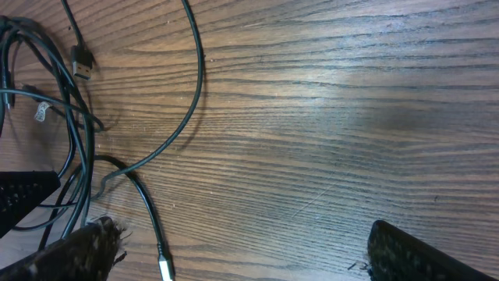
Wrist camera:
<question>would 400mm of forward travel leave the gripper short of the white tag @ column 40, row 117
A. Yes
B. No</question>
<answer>B</answer>
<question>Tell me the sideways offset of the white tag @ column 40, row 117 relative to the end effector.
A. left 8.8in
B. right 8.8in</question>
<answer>A</answer>
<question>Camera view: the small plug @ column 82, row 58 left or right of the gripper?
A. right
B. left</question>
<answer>B</answer>
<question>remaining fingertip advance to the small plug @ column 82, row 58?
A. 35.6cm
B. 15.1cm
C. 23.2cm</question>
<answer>B</answer>
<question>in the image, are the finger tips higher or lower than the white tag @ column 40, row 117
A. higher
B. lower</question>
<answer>B</answer>
